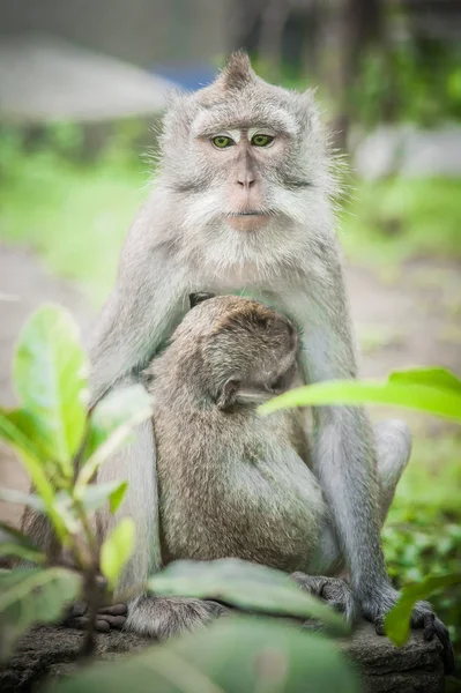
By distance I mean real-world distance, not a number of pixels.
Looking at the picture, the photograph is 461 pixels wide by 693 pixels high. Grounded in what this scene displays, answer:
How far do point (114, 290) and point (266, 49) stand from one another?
13.8 m

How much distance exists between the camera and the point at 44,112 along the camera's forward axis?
55.1 feet

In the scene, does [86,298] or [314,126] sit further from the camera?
[86,298]

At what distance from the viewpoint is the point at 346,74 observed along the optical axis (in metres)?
13.8

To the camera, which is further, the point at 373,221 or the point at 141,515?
the point at 373,221

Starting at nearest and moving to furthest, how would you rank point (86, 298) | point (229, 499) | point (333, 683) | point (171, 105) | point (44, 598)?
point (333, 683)
point (44, 598)
point (229, 499)
point (171, 105)
point (86, 298)

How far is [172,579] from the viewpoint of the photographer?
2.29 m

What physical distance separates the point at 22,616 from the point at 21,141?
50.1 feet

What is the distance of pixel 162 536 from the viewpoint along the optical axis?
420 cm

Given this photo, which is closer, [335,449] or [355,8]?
[335,449]

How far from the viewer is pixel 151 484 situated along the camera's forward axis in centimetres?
410

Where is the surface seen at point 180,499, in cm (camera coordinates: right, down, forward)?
(-22, 69, 409)

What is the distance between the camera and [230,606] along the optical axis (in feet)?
13.4

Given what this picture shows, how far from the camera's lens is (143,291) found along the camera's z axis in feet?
14.2

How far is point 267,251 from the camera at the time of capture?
4.30m

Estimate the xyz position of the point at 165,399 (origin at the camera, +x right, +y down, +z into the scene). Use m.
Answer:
(-0.29, 0.24, 4.12)

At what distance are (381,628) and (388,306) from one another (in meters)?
7.14

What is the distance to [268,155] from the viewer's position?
4.39 m

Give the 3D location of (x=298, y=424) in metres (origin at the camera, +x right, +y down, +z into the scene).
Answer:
(0.34, 0.39, 4.56)

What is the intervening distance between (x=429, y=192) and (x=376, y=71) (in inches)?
89.4

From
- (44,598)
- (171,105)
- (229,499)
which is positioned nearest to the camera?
(44,598)

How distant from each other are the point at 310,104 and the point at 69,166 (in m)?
11.9

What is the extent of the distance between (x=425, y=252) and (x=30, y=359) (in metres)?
10.9
